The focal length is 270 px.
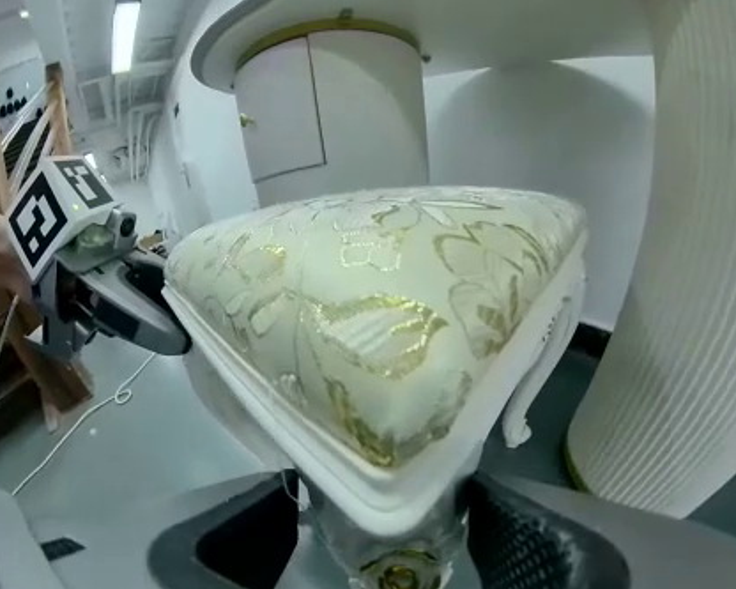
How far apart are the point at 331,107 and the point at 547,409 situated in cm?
69.0

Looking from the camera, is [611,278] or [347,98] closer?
[347,98]

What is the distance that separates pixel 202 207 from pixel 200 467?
2.851 metres

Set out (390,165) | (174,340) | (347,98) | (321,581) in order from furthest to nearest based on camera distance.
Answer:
(390,165) > (347,98) > (321,581) > (174,340)

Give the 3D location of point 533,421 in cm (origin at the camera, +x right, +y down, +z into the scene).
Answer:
(33.0, 24.5, 43.3)

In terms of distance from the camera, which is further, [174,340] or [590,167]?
[590,167]

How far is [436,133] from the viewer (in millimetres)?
746

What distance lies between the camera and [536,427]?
16.51 inches

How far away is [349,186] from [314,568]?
60.1cm

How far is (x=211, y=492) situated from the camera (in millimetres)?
67

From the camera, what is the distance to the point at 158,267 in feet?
0.770

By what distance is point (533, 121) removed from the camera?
0.541 metres

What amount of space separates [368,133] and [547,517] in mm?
512

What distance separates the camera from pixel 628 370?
0.251m

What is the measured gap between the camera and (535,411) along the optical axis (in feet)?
1.498

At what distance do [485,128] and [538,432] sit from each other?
2.437 ft

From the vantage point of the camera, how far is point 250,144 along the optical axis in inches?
18.49

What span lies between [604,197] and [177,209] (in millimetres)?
4596

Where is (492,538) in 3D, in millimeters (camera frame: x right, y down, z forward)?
(44, 86, 65)

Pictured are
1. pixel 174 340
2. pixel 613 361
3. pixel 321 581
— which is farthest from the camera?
pixel 613 361

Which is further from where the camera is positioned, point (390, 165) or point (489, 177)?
point (489, 177)

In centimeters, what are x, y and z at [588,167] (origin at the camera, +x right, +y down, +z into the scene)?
(48.8, -31.3, 48.6)

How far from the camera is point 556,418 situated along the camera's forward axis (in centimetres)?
42.7
